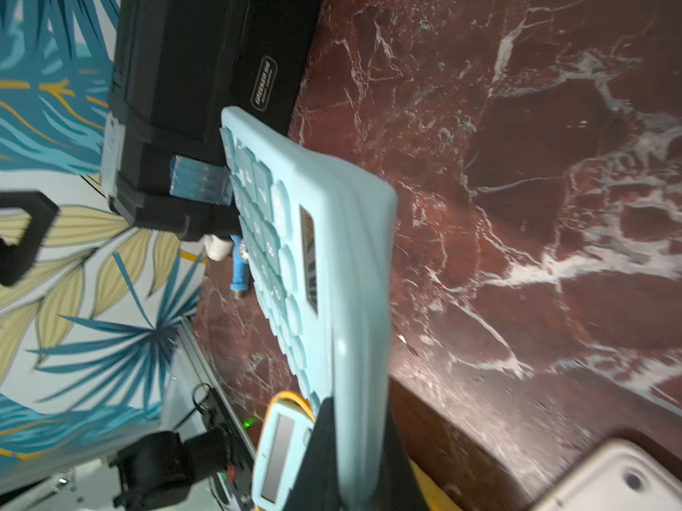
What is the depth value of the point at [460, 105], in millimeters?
246 mm.
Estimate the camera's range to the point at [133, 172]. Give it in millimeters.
About 339 mm from the camera.
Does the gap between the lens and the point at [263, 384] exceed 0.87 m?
No.
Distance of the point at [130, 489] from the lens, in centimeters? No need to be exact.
Maybe 39 cm.
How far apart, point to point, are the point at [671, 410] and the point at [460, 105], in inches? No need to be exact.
Around 10 in.
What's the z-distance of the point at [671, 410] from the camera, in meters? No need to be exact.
The depth is 0.15 m.
